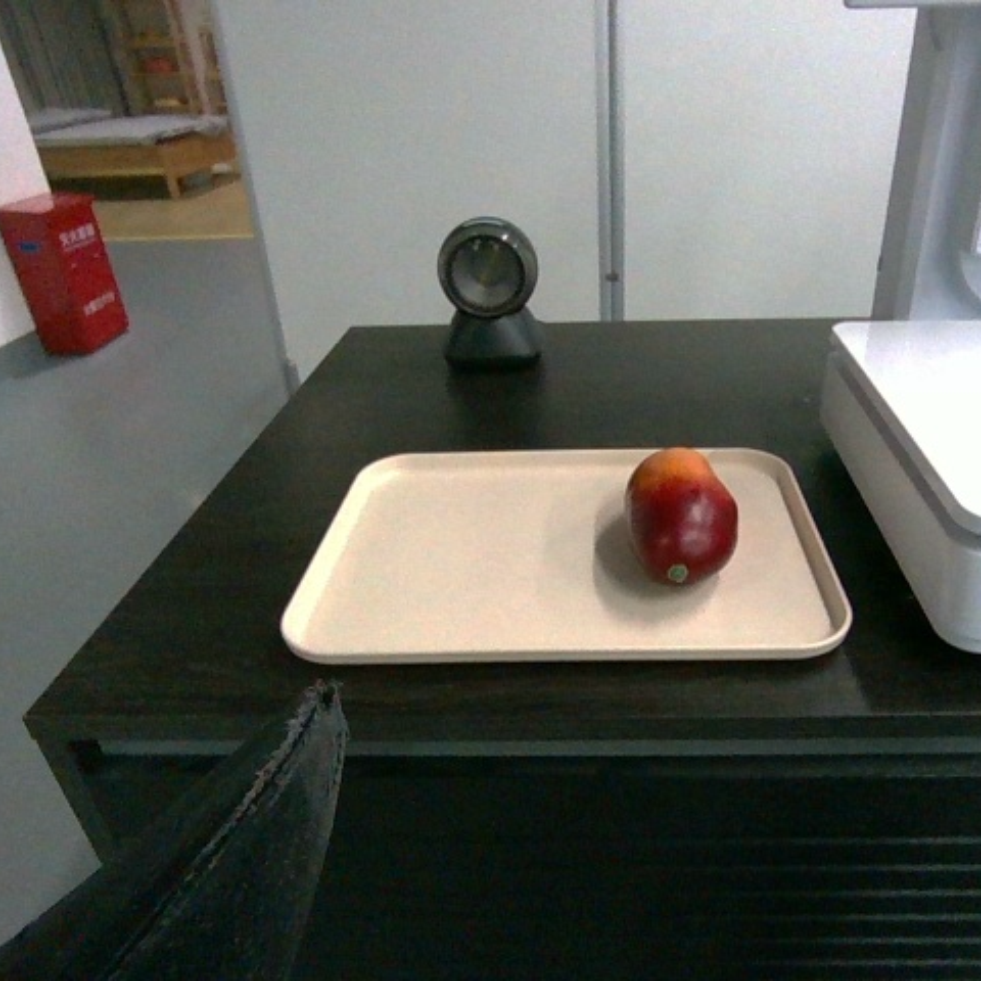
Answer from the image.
The mango at (681, 518) measures 61 mm across.
